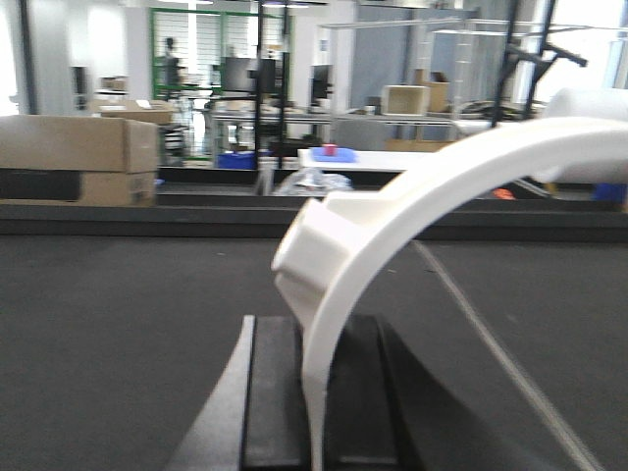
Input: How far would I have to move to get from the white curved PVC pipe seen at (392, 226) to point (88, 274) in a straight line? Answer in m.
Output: approximately 1.038 m
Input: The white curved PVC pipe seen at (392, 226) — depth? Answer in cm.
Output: approximately 8.6 cm
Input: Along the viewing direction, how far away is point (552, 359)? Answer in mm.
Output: approximately 752 mm
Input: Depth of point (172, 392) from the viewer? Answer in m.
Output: approximately 0.652 m
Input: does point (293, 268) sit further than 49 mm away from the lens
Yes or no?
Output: yes
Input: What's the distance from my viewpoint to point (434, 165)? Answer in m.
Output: approximately 0.095 m
